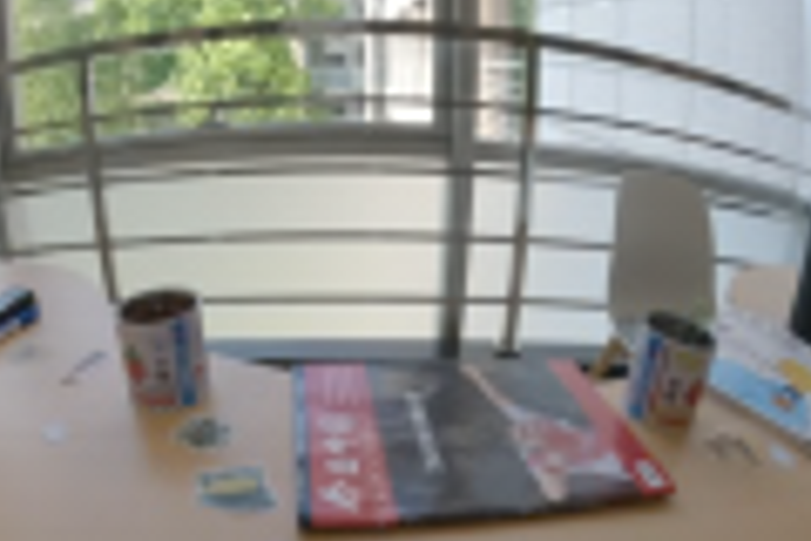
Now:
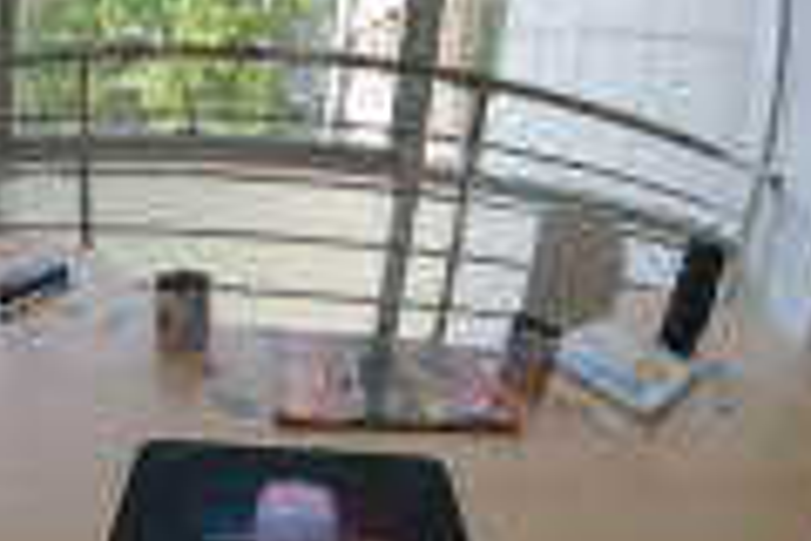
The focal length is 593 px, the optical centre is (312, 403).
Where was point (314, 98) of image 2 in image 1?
[348, 78]
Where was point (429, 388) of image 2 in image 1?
[535, 441]
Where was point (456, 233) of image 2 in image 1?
[520, 215]
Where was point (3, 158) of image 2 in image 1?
[8, 177]
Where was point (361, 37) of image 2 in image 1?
[389, 2]
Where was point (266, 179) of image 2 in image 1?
[301, 171]
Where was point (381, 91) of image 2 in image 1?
[421, 61]
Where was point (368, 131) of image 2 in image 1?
[411, 107]
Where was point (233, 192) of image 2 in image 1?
[264, 190]
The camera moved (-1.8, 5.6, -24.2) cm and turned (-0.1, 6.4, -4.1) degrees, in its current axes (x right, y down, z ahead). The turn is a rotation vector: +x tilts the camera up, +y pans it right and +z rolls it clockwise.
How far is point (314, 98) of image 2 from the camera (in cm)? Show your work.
In image 1: (348, 78)
Lens distortion: too large to triangulate
Depth ≈ 177.3 cm
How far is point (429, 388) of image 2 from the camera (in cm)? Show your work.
In image 1: (535, 441)
Lens distortion: too large to triangulate
Depth ≈ 69.8 cm
